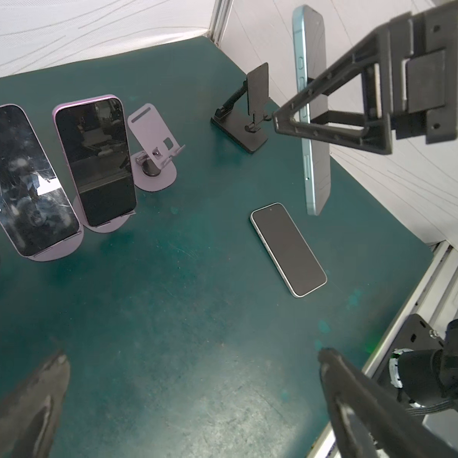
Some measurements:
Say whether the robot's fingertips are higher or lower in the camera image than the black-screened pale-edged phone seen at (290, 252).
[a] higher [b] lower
[b]
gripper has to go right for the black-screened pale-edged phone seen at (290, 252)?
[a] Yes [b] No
[a]
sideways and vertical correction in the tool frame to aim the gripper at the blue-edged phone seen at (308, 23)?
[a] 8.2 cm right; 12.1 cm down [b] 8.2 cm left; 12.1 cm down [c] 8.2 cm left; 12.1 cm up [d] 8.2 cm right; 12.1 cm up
[d]
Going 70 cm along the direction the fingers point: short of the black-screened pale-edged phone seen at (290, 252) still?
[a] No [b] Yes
[a]
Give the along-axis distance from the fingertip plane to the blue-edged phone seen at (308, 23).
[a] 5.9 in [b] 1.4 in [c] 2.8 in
[a]
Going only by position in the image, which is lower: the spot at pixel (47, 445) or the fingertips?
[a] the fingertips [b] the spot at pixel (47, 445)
[b]
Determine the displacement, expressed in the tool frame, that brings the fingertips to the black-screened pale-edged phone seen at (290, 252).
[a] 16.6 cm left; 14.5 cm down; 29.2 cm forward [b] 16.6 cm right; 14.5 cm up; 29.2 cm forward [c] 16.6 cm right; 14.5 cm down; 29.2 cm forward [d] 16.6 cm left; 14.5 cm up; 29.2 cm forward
[c]
